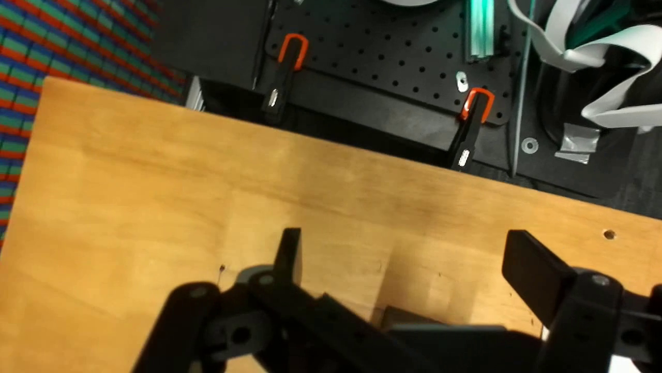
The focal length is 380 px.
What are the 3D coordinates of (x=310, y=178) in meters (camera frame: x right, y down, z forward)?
(-0.021, -0.009, 0.360)

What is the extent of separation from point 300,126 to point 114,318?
30.1 cm

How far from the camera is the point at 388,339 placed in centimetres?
8.2

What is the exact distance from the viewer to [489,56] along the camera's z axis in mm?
434

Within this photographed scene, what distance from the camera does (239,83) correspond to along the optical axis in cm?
48.0

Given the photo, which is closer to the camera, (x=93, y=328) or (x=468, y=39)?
(x=93, y=328)

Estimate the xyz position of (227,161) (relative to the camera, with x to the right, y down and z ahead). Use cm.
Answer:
(-10.1, -2.6, 36.5)

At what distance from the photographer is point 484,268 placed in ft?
1.139

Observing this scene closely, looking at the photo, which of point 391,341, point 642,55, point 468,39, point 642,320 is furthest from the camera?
point 468,39

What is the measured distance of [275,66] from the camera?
0.476 metres

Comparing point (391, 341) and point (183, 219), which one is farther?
point (183, 219)

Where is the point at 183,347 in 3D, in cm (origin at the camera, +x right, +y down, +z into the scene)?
(-3.4, 3.6, 8.6)

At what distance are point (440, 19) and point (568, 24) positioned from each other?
0.137m

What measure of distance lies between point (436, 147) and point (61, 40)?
435 mm

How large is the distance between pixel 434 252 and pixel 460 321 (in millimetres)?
67

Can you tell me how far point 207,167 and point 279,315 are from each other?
0.966ft

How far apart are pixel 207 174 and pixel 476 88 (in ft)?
1.035

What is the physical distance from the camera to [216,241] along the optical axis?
36.3 centimetres

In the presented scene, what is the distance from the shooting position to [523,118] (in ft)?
1.499

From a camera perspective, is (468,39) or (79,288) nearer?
(79,288)

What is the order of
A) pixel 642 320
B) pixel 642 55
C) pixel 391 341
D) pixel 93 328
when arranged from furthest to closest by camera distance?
pixel 93 328, pixel 642 55, pixel 642 320, pixel 391 341

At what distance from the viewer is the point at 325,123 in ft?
1.615

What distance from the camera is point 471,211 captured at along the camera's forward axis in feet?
1.147
